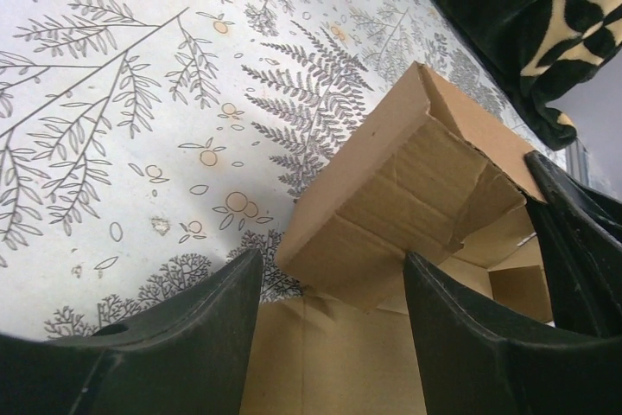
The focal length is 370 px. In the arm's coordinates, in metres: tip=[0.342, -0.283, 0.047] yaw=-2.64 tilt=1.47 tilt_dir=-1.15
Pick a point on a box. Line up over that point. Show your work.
Box: pixel (421, 188)
Going straight down, the gripper lands at: (327, 262)
Error right in the image: about 0.007 m
Error up in the image: about 0.015 m
Image right, in the arm's axes = (cos(yaw), sin(yaw)) = (cos(-2.64), sin(-2.64)) = (-0.877, -0.481)
Image up, in the arm's axes = (-sin(yaw), cos(yaw)) = (0.481, -0.877)
Move = error right * image right + error up * image up = 0.007 * (-0.877, -0.481) + 0.015 * (0.481, -0.877) = (0.001, -0.017) m
Target = tip + move = (0.342, -0.283) + (0.001, -0.017) = (0.343, -0.300) m
Distance to move = sqrt(0.001^2 + (-0.017)^2) = 0.017 m
Lined up to begin with (within 0.02 m)? 0.017 < 0.02, so yes
